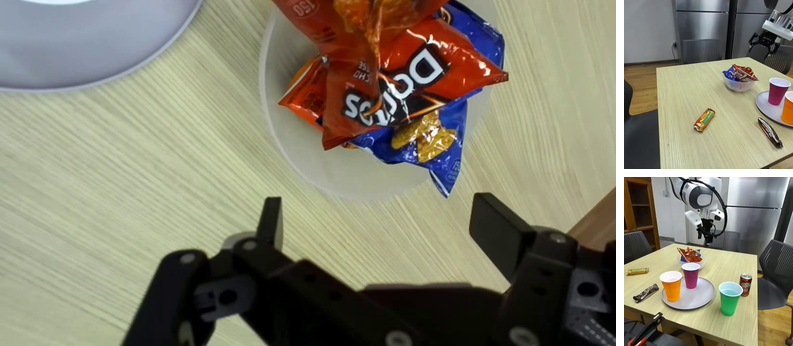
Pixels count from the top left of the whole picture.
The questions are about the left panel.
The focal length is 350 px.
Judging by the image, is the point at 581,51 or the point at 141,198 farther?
the point at 581,51

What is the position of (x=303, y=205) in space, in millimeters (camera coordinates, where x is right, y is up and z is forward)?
(-9, -40, 382)

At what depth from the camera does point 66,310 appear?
1.090 feet

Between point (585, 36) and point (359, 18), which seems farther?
point (585, 36)

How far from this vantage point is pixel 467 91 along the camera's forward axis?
8.95 inches

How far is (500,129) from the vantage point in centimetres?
44.7

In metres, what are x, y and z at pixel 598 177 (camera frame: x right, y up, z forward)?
(0.460, -0.014, 0.562)

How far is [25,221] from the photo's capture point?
29.2 cm

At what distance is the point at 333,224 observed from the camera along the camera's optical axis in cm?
40.7

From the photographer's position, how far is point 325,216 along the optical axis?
1.307 feet

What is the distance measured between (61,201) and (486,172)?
0.48 m

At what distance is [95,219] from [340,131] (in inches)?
9.05

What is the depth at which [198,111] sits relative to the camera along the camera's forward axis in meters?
0.31

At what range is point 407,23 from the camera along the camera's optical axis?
196mm

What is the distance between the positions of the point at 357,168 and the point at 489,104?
0.708 ft

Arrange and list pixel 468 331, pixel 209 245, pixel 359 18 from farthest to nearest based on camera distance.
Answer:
pixel 209 245, pixel 359 18, pixel 468 331

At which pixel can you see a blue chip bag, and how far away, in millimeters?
(442, 139), 274 millimeters

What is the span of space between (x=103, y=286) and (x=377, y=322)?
347 mm
